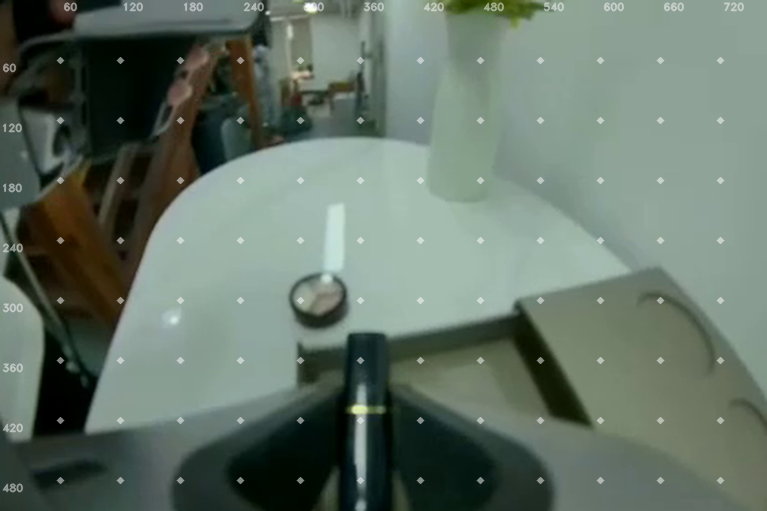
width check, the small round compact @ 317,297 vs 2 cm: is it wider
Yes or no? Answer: yes
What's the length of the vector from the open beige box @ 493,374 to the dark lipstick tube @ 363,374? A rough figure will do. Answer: Best guess: 11 cm.
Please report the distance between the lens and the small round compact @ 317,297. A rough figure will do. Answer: Estimated at 22 cm.
